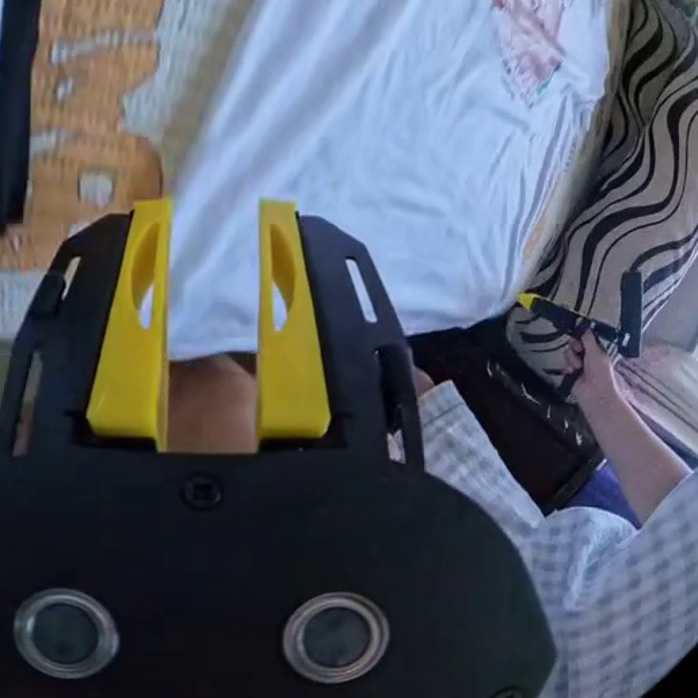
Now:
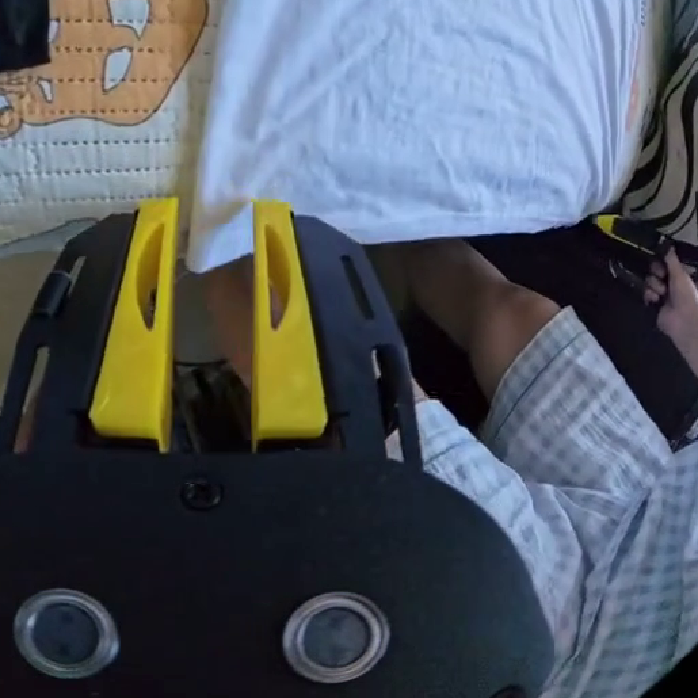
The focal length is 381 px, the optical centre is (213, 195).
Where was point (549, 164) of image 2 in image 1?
[436, 294]
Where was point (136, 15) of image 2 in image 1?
[100, 193]
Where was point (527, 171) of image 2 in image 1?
[414, 301]
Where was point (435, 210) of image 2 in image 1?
hidden
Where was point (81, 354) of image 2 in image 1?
on the gripper
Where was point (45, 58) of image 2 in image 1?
[19, 219]
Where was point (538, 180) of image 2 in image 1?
[423, 307]
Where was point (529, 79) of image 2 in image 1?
[428, 233]
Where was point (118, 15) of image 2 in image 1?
[85, 191]
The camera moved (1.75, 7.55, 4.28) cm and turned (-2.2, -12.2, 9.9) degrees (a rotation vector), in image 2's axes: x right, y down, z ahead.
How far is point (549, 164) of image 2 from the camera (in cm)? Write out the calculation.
In image 1: (436, 294)
Lens distortion: too large to triangulate
Depth by eye: about 28.1 cm
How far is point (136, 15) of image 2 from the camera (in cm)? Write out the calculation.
In image 1: (100, 193)
Lens distortion: too large to triangulate
Depth by eye: about 15.3 cm
